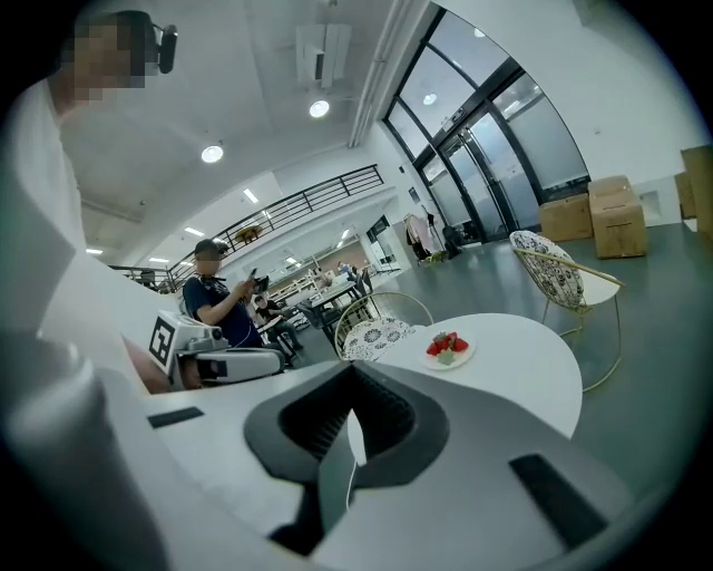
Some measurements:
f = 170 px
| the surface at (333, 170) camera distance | 4762 mm |
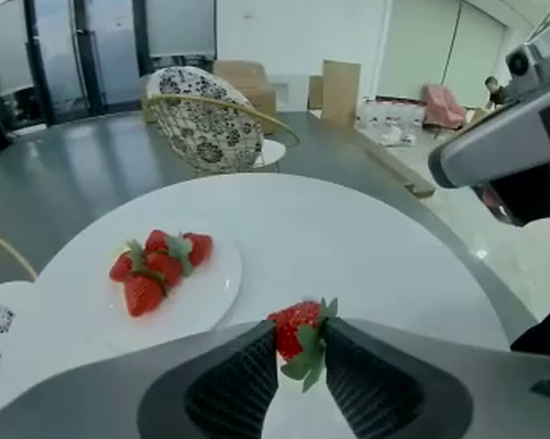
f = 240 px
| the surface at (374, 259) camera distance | 254 mm |
